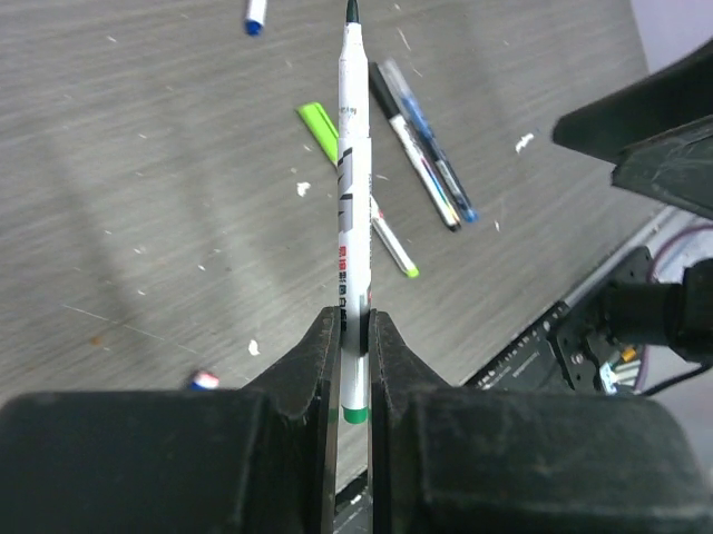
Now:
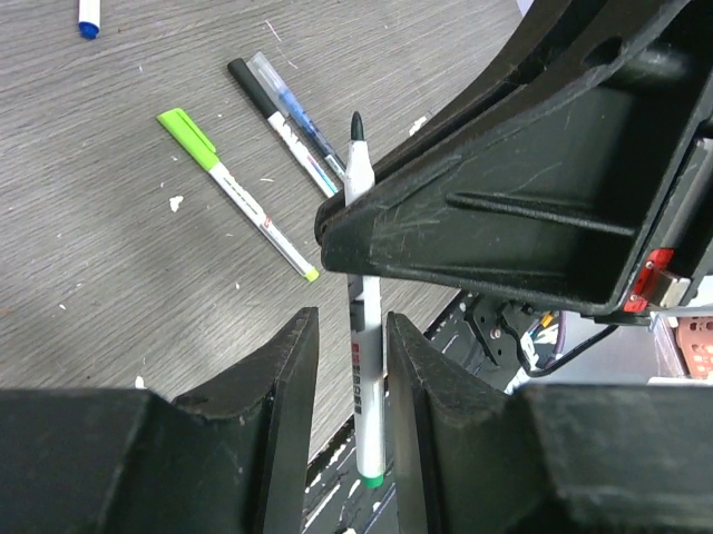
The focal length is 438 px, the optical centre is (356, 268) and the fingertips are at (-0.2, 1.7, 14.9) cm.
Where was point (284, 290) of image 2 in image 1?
[385, 283]
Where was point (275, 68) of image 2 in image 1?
[403, 74]
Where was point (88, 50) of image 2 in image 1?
[250, 45]
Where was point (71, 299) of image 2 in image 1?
[209, 262]
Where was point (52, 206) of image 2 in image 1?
[205, 178]
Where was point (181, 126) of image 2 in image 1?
[317, 118]
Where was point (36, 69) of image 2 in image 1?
[207, 58]
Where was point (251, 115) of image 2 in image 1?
[376, 115]
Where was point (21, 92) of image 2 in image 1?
[194, 77]
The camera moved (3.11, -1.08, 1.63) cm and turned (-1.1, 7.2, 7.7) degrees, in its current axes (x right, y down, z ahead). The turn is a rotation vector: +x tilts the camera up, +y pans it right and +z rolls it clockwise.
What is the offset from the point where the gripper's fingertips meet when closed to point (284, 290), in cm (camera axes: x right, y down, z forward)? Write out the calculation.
In image 1: (385, 283)
Lens distortion: small
Corrected for the turn = (385, 283) rotated by (1.1, -7.2, -7.7) degrees = (331, 274)
Parallax in x = 331 - 284 = 47 px
Pixels from centre = 331 - 356 = -25 px
Depth = (focal length * move right - pixels from centre * move ahead) / parallax = (438 * 3.11 - (-25) * 1.63) / 47 = (1362.18 - (-40.75)) / 47 = 1402.93 / 47 = 29.8 cm
Right of the camera = (x - centre x) * depth / focal length = (284 - 356) * 29.8 / 438 = -4.9 cm
Down from the camera = (y - centre y) * depth / focal length = (290 - 268) * 29.8 / 438 = 1.5 cm
From the fingertips = (right, down, depth) - fingertips = (-4.9, 1.5, 29.8) - (-0.2, 1.7, 14.9) = (-4.7, -0.2, 14.9) cm
Would closing now pinch that exact spot? no
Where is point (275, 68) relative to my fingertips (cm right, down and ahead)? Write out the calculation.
In image 1: (403, 74)
Lens distortion: small
Corrected for the turn = (403, 74) rotated by (1.1, -7.2, -7.7) degrees = (321, 63)
Parallax in x = 321 - 275 = 46 px
Pixels from centre = 321 - 356 = -35 px
Depth = (focal length * move right - pixels from centre * move ahead) / parallax = (438 * 3.11 - (-35) * 1.63) / 46 = (1362.18 - (-57.05)) / 46 = 1419.23 / 46 = 30.9 cm
Right of the camera ≈ -5.8 cm
Down from the camera ≈ -14.3 cm
From the fingertips = (right, down, depth) - fingertips = (-5.8, -14.3, 30.9) - (-0.2, 1.7, 14.9) = (-5.6, -16.0, 16.0) cm
Would closing now pinch that exact spot? no
